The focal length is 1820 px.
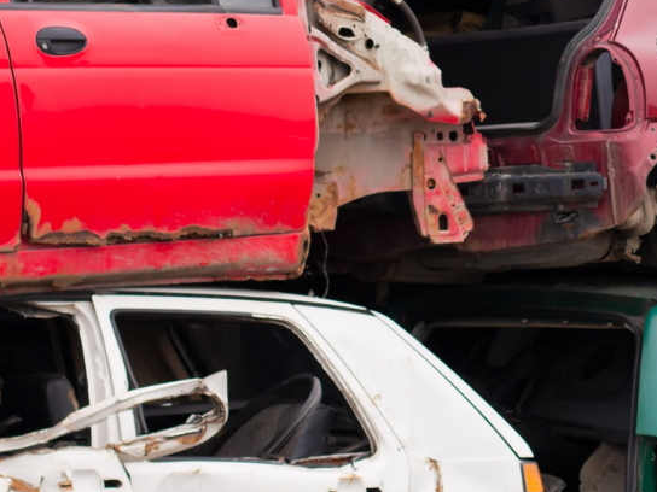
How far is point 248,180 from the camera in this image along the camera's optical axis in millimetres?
5053

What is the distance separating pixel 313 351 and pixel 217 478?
0.55m

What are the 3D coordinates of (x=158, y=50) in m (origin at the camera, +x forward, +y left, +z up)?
(4.88, 0.45, 0.52)

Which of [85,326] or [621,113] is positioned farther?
[621,113]

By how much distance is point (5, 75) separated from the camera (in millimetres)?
4581

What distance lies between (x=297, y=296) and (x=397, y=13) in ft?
7.27

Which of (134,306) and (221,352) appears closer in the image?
(134,306)

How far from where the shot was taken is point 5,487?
4.02 m

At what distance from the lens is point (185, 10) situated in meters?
5.00

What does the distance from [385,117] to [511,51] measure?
0.76 metres

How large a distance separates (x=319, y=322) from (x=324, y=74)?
2.86ft

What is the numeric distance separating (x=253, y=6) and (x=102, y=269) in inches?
34.9

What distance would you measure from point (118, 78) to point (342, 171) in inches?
36.8

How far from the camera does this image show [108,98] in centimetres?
475

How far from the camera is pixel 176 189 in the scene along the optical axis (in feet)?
16.1

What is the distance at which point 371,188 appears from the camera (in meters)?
5.53

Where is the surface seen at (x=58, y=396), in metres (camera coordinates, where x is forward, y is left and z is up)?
(4.26, 0.62, -0.34)

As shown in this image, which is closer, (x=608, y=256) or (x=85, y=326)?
(x=85, y=326)

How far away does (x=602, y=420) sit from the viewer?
18.2 ft

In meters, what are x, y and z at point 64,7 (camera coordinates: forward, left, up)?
(4.78, 0.68, 0.62)

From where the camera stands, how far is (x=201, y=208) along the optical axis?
196 inches
